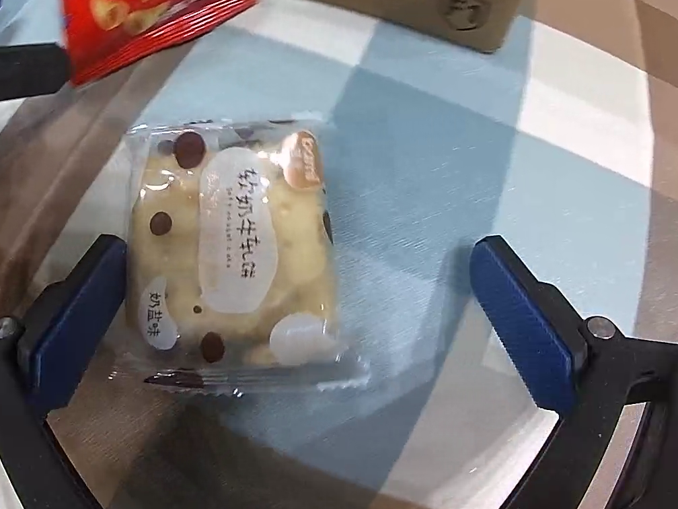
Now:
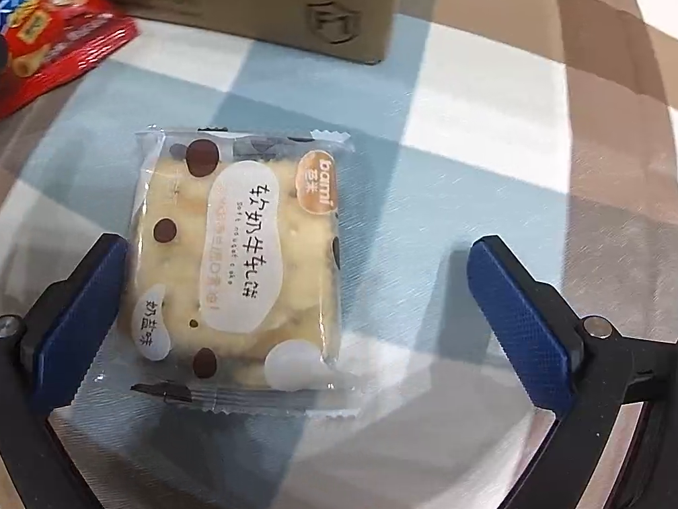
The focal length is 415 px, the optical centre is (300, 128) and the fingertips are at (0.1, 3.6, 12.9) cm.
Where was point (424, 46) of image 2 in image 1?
[531, 41]
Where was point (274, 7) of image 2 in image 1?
out of view
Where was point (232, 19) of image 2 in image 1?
out of view
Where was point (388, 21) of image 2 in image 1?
[512, 14]
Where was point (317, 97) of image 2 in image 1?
[442, 79]
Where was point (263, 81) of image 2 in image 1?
[390, 59]
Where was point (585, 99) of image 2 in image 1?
[662, 104]
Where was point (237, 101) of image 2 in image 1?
[365, 76]
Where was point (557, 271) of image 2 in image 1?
[642, 255]
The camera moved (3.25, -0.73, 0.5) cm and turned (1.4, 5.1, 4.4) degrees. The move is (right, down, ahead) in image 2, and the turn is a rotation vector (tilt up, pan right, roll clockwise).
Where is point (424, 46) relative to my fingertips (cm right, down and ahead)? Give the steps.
Match in image 1: (531, 41)
Lens distortion: too large to triangulate
Depth by eye ≈ 16.1 cm
Right of the camera ≈ 5.0 cm
Down from the camera ≈ -3.3 cm
Offset = (right, down, depth) - fingertips = (5.0, -3.3, 16.1) - (0.1, 3.6, 12.9) = (4.9, -6.9, 3.2) cm
Would the fingertips close on that exact spot? no
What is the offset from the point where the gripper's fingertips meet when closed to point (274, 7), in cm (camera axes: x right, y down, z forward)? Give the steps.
Match in image 1: out of view, so can't triangulate
Depth by eye ≈ 14.2 cm
Right of the camera ≈ -0.9 cm
Down from the camera ≈ -4.3 cm
Offset = (right, down, depth) - fingertips = (-0.9, -4.3, 14.2) - (0.1, 3.6, 12.9) = (-1.0, -7.9, 1.3) cm
Would the fingertips close on that exact spot? no
